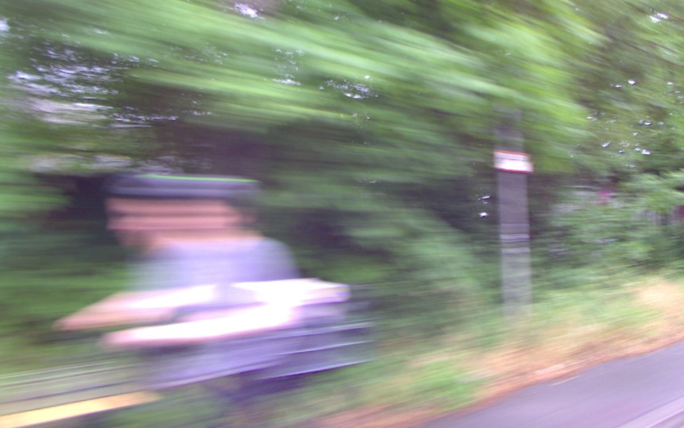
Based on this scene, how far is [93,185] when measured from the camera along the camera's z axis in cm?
610

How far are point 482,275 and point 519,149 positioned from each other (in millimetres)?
1841

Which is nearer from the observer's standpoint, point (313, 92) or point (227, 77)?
point (227, 77)

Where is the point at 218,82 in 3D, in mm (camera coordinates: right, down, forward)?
(-729, -747, 3488)

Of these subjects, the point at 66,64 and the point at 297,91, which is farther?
the point at 66,64

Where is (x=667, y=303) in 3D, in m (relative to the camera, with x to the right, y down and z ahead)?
(4.81, 1.28, 8.63)

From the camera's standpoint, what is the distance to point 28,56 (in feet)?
13.0

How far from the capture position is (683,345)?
7354 mm

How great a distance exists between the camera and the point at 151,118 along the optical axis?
453 cm

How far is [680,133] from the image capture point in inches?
465

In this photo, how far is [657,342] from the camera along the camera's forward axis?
7.38 m

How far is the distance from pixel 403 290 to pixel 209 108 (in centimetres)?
264

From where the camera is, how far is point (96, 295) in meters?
4.30

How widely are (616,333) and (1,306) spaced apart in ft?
21.4

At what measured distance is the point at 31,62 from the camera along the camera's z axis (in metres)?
4.11

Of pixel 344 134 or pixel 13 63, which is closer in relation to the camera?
pixel 13 63

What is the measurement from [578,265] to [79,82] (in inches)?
299

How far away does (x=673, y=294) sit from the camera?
9369 millimetres

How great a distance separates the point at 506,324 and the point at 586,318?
4.68ft

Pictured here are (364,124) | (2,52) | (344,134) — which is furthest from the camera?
(344,134)

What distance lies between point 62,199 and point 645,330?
22.9 feet

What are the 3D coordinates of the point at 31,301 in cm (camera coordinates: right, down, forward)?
(-218, 60, 410)

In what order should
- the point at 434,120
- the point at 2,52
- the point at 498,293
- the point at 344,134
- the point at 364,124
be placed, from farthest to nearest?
the point at 498,293
the point at 434,120
the point at 344,134
the point at 364,124
the point at 2,52
